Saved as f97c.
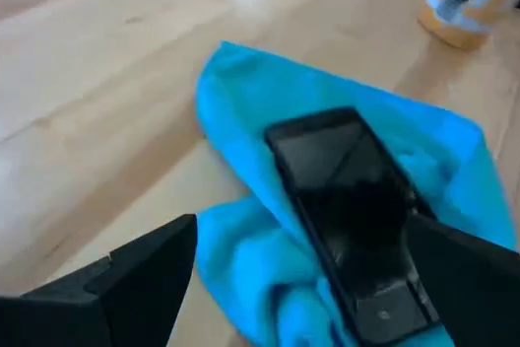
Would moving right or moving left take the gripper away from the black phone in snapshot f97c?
left
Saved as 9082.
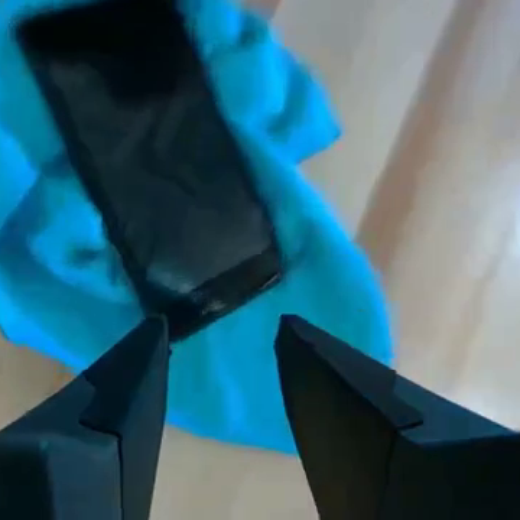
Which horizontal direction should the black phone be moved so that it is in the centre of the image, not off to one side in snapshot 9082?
right
